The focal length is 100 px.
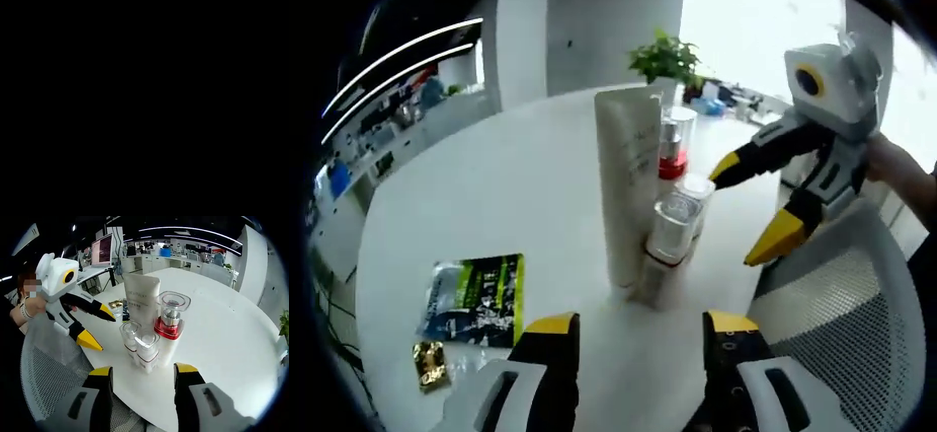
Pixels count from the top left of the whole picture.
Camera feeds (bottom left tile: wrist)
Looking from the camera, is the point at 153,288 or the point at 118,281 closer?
the point at 153,288

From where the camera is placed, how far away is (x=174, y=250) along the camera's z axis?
3.531 meters

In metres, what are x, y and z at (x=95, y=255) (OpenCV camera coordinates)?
(-0.389, -0.545, 0.541)

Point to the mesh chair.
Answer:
(50, 373)

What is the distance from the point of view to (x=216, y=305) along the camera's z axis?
375 millimetres

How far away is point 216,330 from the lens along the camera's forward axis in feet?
0.868

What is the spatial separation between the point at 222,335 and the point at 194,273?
2.882 feet

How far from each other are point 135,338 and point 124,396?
142 mm

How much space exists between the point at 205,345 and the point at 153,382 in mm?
180

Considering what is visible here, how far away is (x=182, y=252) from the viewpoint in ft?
11.100

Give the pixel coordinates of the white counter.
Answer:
[235,351]

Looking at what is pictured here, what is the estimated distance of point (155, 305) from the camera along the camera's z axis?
0.117 meters

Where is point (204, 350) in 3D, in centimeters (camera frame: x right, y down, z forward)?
(17.2, 7.7, 21.9)

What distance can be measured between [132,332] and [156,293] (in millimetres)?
62

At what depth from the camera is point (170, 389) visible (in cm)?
16.2

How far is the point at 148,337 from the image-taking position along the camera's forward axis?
124mm

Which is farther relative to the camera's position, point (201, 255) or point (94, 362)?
point (201, 255)

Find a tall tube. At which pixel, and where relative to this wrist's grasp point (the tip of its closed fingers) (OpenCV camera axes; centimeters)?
(141, 308), offset (-1.5, -7.7, 0.4)

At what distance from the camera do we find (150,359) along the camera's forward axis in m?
0.137

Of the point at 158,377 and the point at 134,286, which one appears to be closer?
the point at 134,286

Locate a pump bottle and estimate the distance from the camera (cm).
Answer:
(171, 328), 11.6 cm
